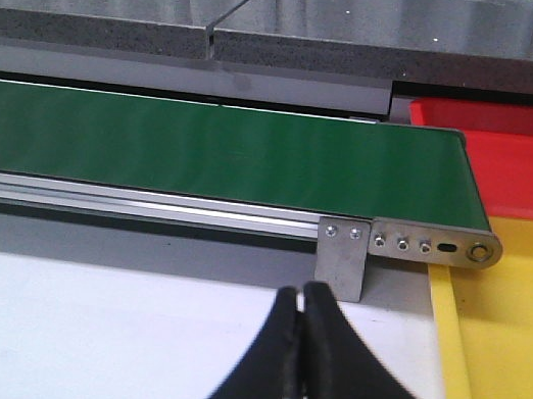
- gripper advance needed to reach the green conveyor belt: 26.4 cm
